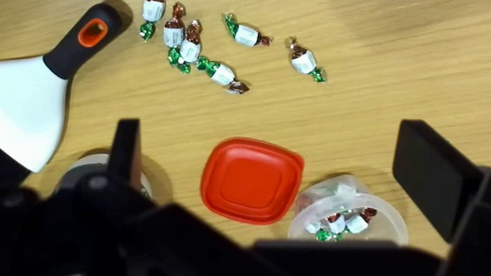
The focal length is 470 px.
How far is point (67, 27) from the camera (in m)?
0.507
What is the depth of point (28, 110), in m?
0.529
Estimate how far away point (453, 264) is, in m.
0.079
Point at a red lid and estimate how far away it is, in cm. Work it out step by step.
Position in the image: (250, 183)
Edge pixels: (205, 166), (294, 195)
Size in the image = sqrt((294 - 205)^2 + (195 - 166)^2) = 94 px
Actual size ≈ 11.5 cm
Distance from the camera = focal length * actual size / size in the image = 470 * 11.5 / 94 = 57.5 cm
